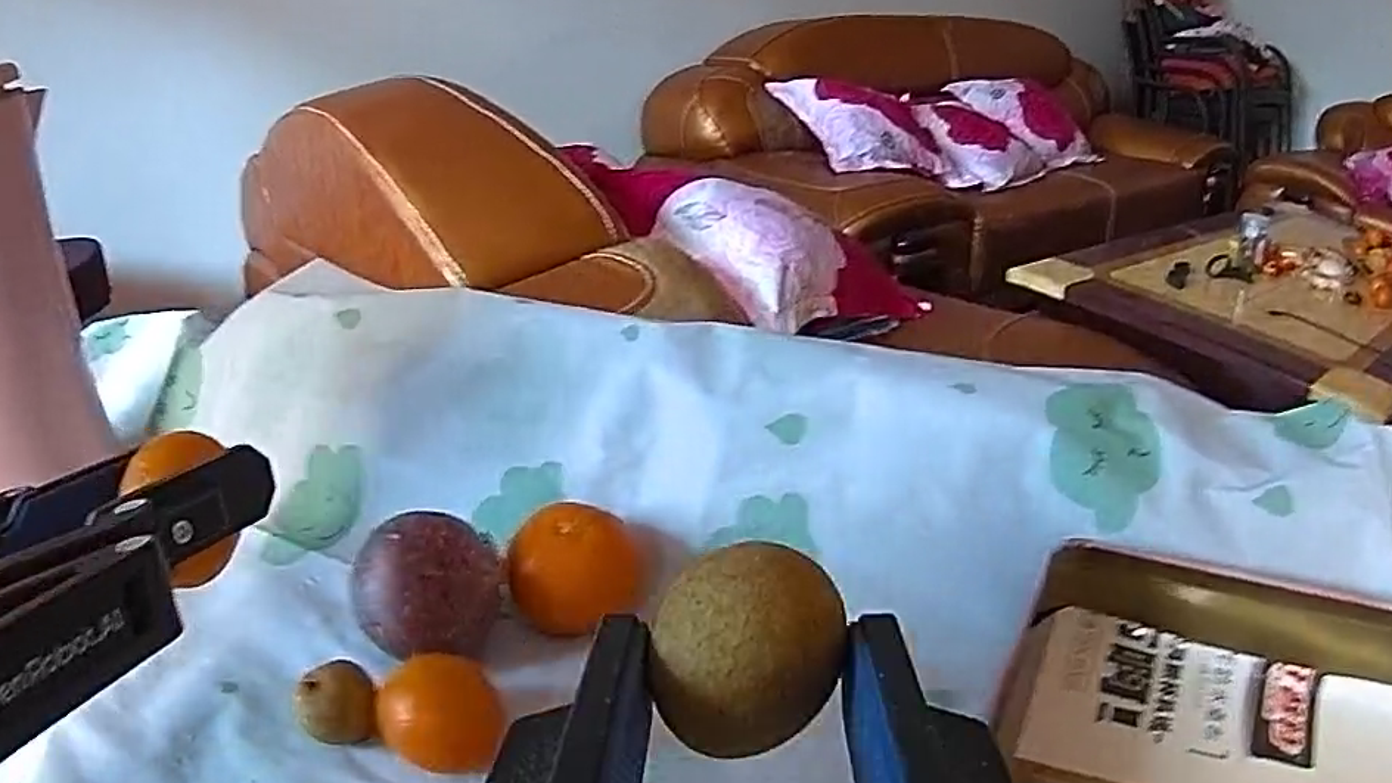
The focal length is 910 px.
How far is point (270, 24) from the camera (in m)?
1.940
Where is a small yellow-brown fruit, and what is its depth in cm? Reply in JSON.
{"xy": [332, 699], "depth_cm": 23.7}
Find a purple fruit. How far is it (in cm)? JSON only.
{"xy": [425, 584], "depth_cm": 26.1}
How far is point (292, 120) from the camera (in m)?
1.394
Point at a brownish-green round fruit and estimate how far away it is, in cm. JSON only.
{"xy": [748, 668], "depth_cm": 11.3}
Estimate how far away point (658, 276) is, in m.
1.178
